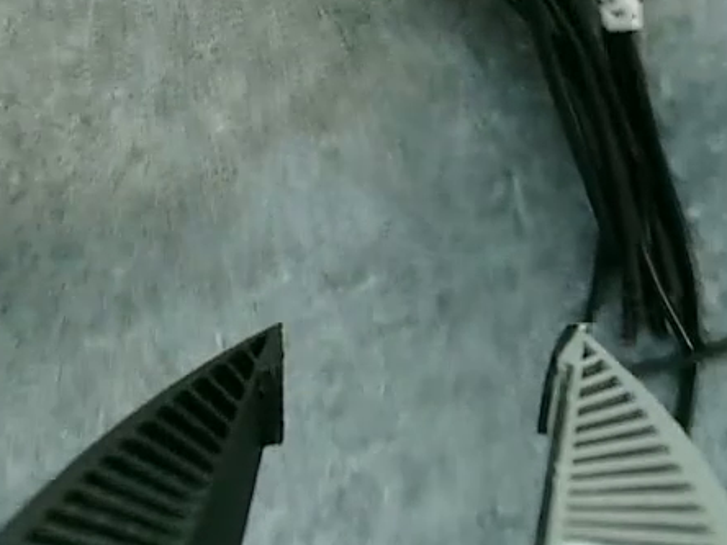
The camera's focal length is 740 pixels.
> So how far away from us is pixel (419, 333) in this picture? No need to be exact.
~9 inches
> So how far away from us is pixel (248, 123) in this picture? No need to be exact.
~9 inches
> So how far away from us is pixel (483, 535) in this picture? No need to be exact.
~9 inches
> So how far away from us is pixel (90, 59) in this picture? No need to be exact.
~9 inches
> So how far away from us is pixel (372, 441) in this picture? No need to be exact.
~9 inches
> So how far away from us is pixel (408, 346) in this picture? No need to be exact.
~9 inches
